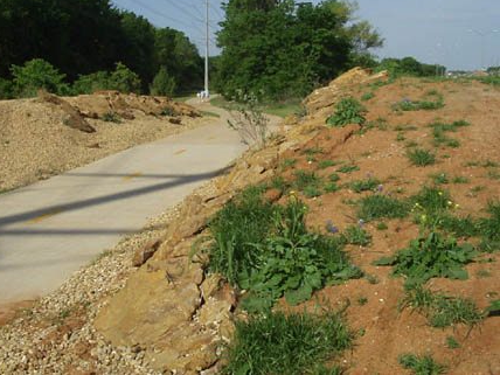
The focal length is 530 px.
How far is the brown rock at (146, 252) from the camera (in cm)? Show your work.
Edge pixels: (132, 265), (160, 239)
Physical size ≈ 39.3 cm
Size in pixels = sqrt((160 - 132)^2 + (265 - 239)^2) = 38 px
Distance from the camera = focal length * physical size / size in pixels = 530 * 39.3 / 38 = 548.1 cm
